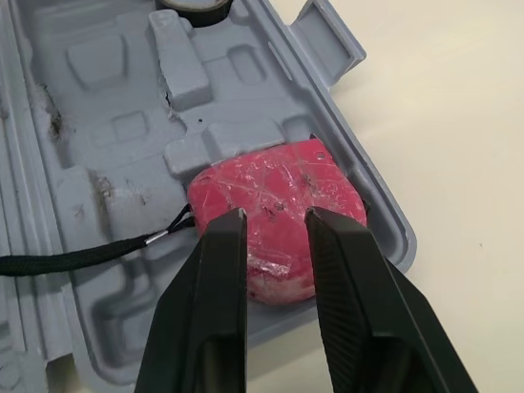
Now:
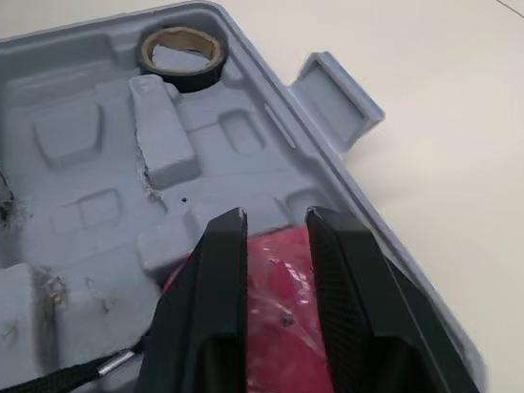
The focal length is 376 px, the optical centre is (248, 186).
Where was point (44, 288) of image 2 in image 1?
[97, 184]
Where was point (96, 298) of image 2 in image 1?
[136, 194]
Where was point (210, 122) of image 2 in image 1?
[220, 55]
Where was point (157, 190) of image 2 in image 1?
[178, 112]
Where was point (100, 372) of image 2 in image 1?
[146, 242]
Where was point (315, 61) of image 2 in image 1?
[312, 4]
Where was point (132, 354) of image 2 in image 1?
[167, 232]
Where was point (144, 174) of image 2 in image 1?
[166, 98]
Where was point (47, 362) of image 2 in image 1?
[107, 235]
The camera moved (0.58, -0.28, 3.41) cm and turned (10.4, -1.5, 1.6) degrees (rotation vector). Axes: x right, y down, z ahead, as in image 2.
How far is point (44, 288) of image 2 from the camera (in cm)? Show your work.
Same point in image 1: (97, 184)
Lens distortion: small
Corrected for the turn = (97, 184) rotated by (-10.4, 1.5, -1.6) degrees = (107, 257)
Disparity in x = 107 − 44 = 63 px
Pixels from centre = 107 − 248 = -141 px
Depth = (focal length × move right − pixels from centre × move ahead) / disparity = (376 × 0.58 − (-141) × 3.41) / 63 = (218.08 − (-480.81)) / 63 = 698.89 / 63 = 11.1 cm
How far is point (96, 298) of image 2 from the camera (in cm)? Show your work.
Same point in image 1: (136, 194)
Lens distortion: small
Corrected for the turn = (136, 194) rotated by (-10.4, 1.5, -1.6) degrees = (146, 266)
Disparity in x = 146 − 96 = 50 px
Pixels from centre = 146 − 248 = -102 px
Depth = (focal length × move right − pixels from centre × move ahead) / disparity = (376 × 0.58 − (-102) × 3.41) / 50 = (218.08 − (-347.82)) / 50 = 565.9 / 50 = 11.3 cm
